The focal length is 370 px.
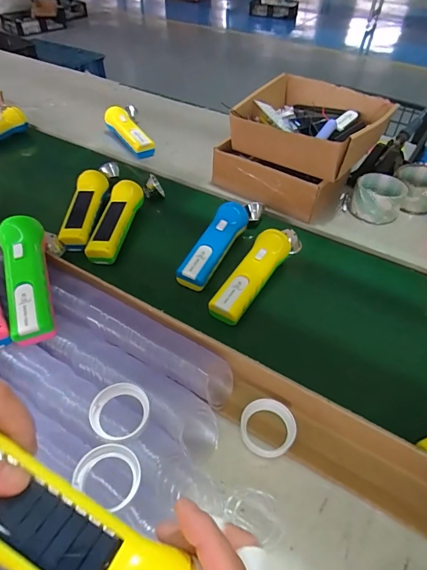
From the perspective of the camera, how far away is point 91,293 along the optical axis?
1.446 feet

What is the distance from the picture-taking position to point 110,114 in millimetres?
801

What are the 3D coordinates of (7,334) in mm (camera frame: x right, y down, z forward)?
(-215, 51, 382)

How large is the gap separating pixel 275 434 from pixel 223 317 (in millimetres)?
155

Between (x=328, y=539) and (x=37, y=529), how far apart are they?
0.826ft

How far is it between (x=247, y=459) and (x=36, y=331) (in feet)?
0.826

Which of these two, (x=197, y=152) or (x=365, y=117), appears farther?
(x=197, y=152)

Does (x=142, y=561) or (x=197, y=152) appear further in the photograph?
(x=197, y=152)

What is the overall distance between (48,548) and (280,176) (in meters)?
0.574

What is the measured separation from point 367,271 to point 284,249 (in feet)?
0.471

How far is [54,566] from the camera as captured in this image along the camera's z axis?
0.559 ft

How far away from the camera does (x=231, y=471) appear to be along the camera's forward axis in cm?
35.9

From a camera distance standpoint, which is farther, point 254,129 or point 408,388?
point 254,129

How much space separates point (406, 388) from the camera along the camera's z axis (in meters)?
0.465

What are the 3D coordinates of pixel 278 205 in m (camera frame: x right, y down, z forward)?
(0.115, -0.140, 0.644)

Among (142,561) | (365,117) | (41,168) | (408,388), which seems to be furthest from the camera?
(41,168)

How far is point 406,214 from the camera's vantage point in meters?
0.665

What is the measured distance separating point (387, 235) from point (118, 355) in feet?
1.589

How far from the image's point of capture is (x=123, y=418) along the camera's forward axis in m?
0.359

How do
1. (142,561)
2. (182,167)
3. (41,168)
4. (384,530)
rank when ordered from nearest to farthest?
1. (142,561)
2. (384,530)
3. (182,167)
4. (41,168)

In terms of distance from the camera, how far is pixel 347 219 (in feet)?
2.085

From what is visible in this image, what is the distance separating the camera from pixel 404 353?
0.482m

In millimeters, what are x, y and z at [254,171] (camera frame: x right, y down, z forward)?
(72, -198, 642)
